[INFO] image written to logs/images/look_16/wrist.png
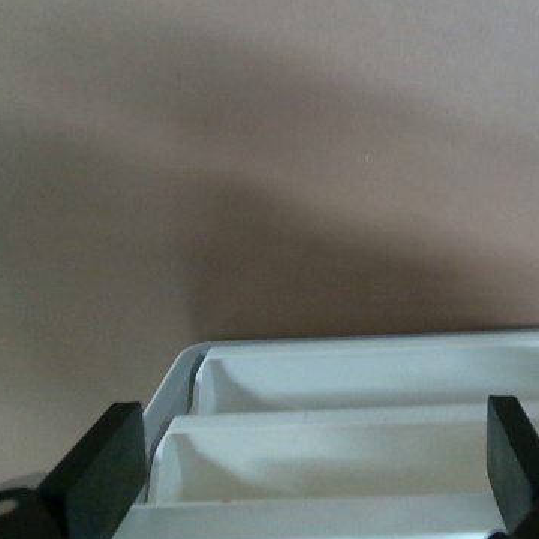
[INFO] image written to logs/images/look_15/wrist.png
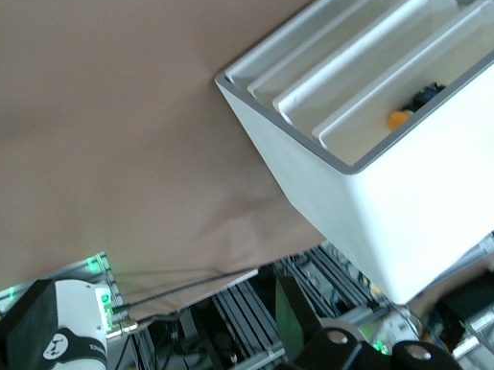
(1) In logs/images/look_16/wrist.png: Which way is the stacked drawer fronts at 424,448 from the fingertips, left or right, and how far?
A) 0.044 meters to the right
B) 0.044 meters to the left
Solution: A)
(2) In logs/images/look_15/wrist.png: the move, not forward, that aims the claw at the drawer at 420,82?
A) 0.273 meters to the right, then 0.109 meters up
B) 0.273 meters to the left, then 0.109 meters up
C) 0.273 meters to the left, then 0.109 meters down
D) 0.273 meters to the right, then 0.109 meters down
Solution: A)
